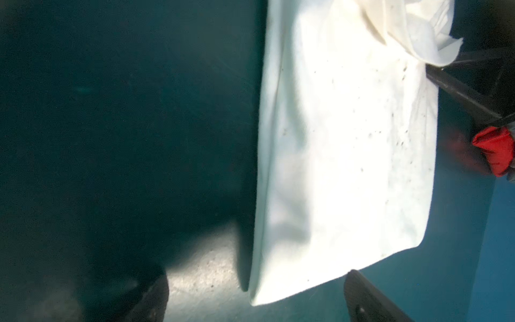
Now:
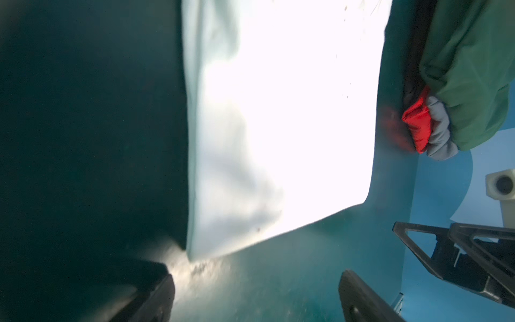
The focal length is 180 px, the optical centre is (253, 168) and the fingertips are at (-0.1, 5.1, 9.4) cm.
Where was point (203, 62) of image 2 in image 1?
[276, 153]
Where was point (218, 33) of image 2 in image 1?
[289, 132]
